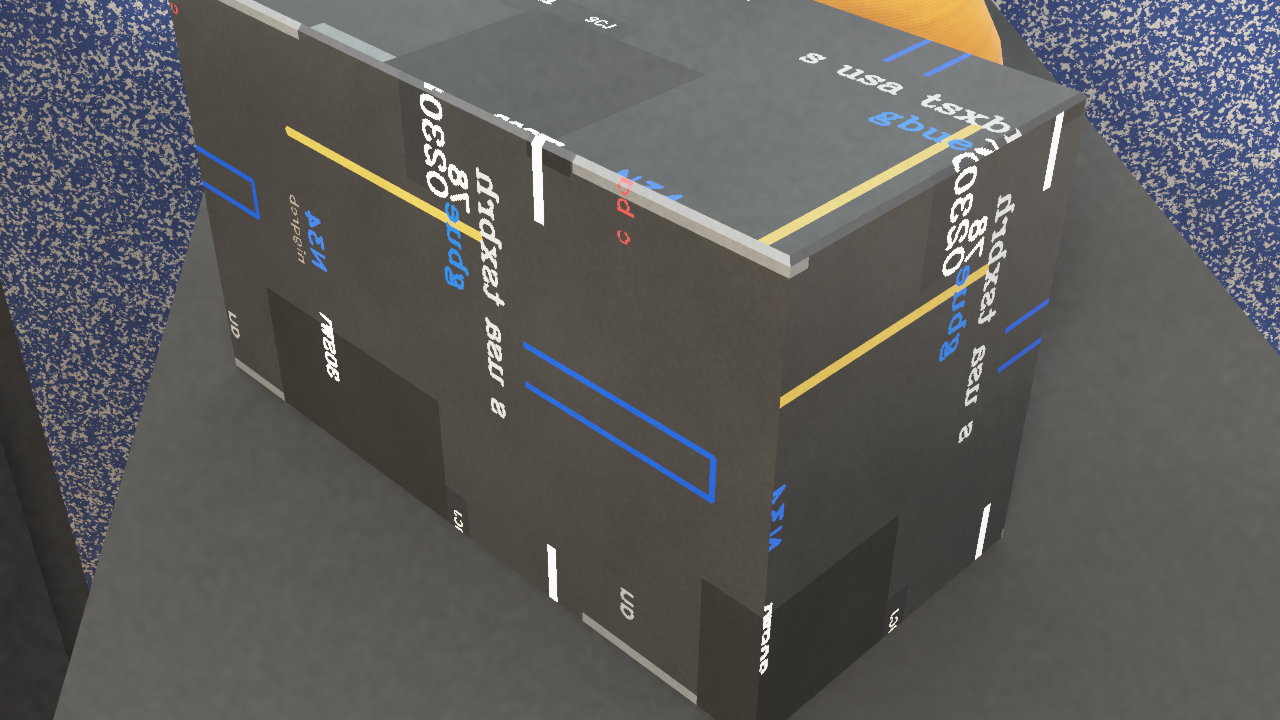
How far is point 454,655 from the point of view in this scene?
0.22 metres

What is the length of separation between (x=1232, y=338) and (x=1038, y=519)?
0.07 metres

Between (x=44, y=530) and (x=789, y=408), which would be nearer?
(x=789, y=408)

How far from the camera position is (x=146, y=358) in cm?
87.5

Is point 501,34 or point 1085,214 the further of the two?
point 1085,214

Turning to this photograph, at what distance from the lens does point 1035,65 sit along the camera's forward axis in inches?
15.80

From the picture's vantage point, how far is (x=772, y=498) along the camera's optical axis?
7.09 inches

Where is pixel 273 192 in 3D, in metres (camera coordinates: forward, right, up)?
(0.241, -0.060, 0.027)

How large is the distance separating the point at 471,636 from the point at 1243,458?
14.0cm

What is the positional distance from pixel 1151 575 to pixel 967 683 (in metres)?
0.04

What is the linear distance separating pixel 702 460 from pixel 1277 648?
0.10 meters

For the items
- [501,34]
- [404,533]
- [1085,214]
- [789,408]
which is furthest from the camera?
[1085,214]

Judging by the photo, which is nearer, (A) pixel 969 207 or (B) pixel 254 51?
(A) pixel 969 207

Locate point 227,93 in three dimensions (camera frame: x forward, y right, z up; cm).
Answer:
(23.8, -6.7, 4.3)

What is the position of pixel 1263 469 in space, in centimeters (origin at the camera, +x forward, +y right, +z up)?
(25.9, 11.0, -1.9)

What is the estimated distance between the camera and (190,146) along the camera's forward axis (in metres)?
0.79

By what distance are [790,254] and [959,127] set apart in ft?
0.13

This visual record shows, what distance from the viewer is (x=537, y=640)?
22.4 cm

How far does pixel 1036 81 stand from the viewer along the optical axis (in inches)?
7.86

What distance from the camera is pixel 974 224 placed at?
18.9 cm

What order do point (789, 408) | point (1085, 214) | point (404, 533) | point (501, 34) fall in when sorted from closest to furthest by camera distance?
point (789, 408) → point (501, 34) → point (404, 533) → point (1085, 214)

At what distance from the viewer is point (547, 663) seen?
8.66 inches

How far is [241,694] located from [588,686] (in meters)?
0.05
